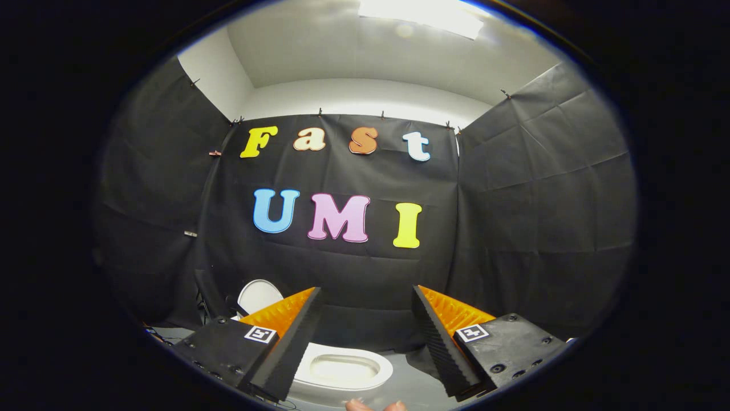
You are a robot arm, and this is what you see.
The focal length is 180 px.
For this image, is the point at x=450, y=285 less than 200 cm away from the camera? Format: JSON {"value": true}
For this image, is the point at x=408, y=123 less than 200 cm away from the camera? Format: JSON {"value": true}
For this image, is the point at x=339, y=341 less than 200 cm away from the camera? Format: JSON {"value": true}
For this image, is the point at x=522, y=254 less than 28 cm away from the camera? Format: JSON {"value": false}
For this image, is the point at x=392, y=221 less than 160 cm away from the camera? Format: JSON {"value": true}
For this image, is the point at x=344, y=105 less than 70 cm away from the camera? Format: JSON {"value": false}
